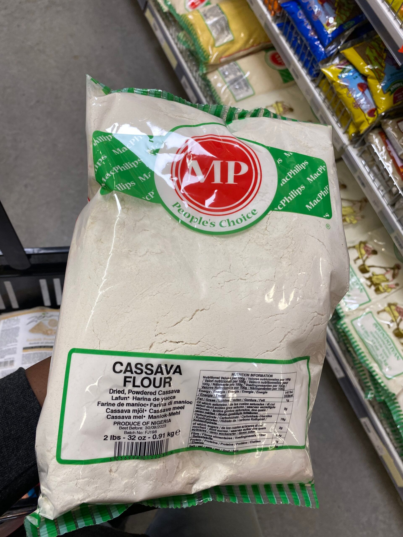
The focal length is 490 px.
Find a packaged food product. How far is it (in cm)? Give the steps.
Location: (260, 86)
Edge pixels: (207, 73), (315, 117)
Size in the image = √((315 - 207)² + (117 - 73)²) = 117 px
Real size ≈ 14.3 cm
Depth = focal length · real size / size in the image = 490 · 14.3 / 117 = 59.9 cm
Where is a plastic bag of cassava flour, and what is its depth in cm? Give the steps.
Location: (193, 310)
Edge pixels: (154, 503), (231, 110)
Size in the image = √((231 - 154)² + (503 - 110)²) = 400 px
Real size ≈ 25.7 cm
Depth = focal length · real size / size in the image = 490 · 25.7 / 400 = 31.5 cm
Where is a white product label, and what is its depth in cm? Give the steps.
Location: (179, 405)
Edge pixels: (63, 409), (308, 400)
Size in the image = √((308 - 63)² + (409 - 400)²) = 245 px
Real size ≈ 15.1 cm
Depth = focal length · real size / size in the image = 490 · 15.1 / 245 = 30.2 cm
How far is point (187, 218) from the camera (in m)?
0.318
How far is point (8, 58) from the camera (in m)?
0.717
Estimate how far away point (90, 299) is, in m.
0.303
